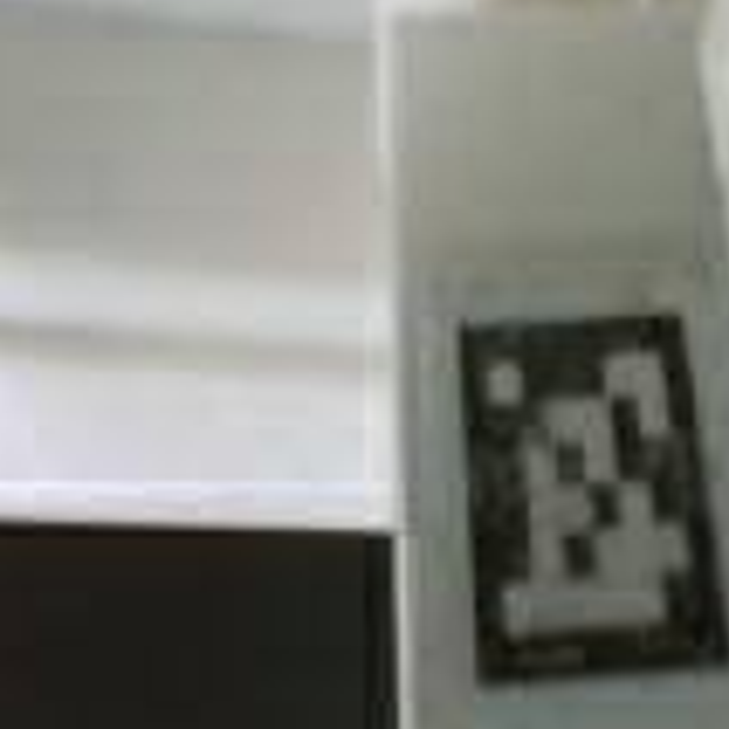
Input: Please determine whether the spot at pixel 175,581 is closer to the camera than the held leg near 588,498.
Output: Nope.
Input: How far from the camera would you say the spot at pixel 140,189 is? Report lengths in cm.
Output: 14 cm.
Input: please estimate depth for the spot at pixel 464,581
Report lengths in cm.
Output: 9 cm.
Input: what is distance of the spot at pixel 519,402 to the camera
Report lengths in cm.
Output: 9 cm.
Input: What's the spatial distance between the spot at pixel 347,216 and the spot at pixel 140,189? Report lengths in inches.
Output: 1 in.
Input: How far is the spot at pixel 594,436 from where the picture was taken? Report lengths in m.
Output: 0.09 m.
